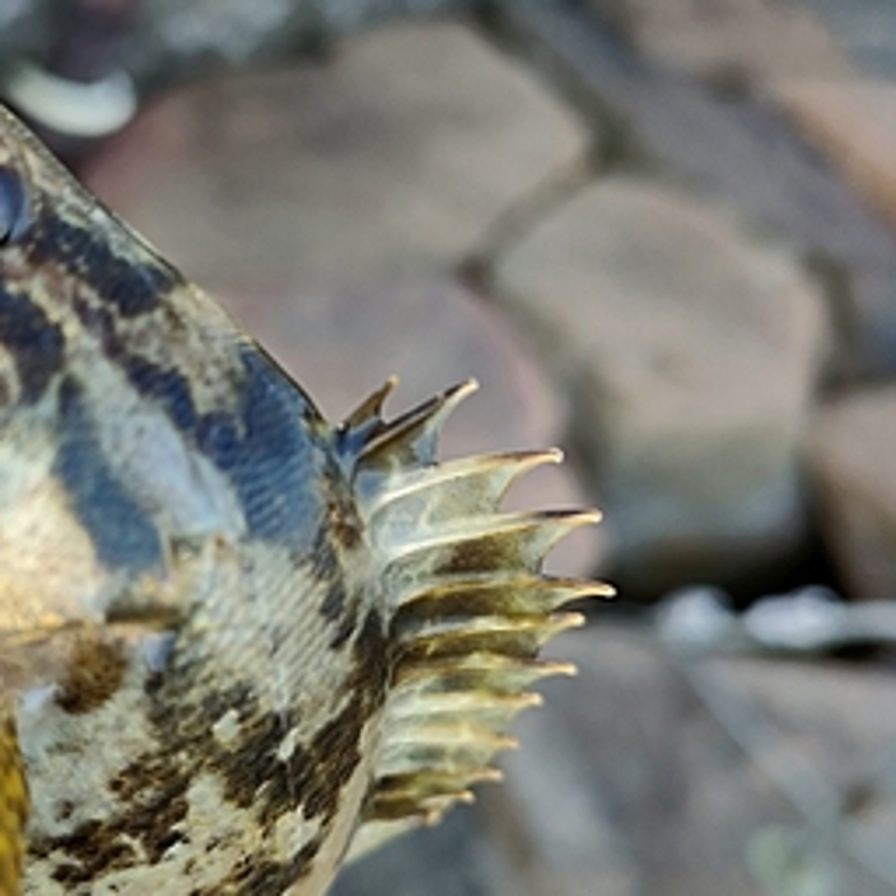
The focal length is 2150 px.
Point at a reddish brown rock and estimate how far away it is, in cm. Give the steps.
Pixel: (344, 159)
Edge pixels: (103, 197), (579, 120)
Size in the image = sqrt((579 - 103)**2 + (197 - 120)**2) = 482 px
Actual size ~ 15.7 cm
Distance from the camera = focal length * actual size / size in the image = 2150 * 15.7 / 482 = 70.0 cm
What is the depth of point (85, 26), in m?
0.69
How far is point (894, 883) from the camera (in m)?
0.53
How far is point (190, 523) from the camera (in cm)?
23.7
